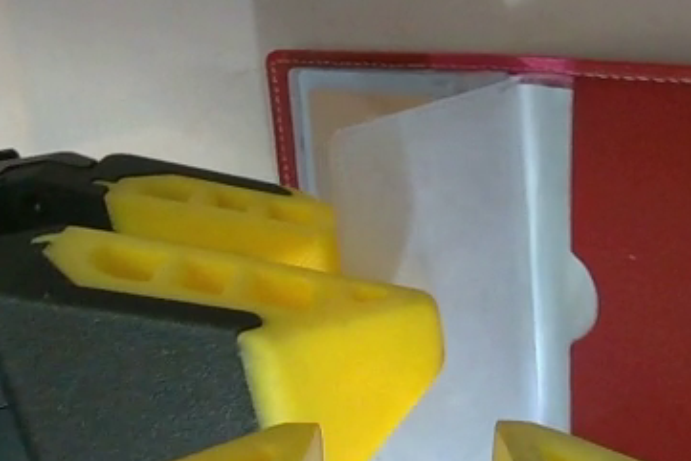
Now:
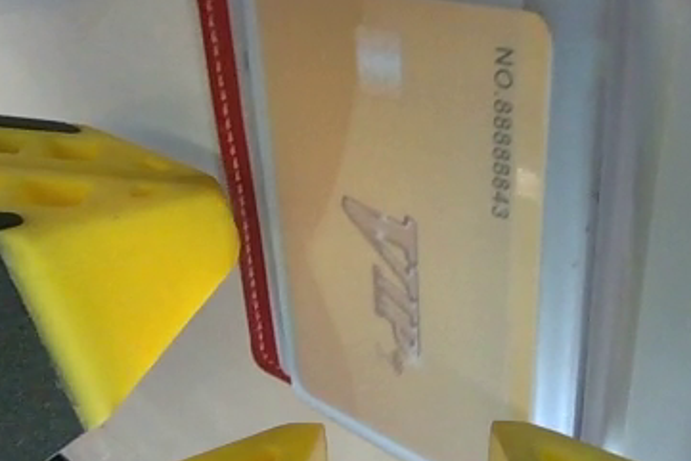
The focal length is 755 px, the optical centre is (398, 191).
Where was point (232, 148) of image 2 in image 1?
hidden
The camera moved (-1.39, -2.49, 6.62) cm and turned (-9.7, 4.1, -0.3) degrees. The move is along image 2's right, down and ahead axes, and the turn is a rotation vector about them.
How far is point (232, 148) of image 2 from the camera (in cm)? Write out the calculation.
In image 1: hidden, so can't triangulate
Depth by eye ≈ 15.1 cm
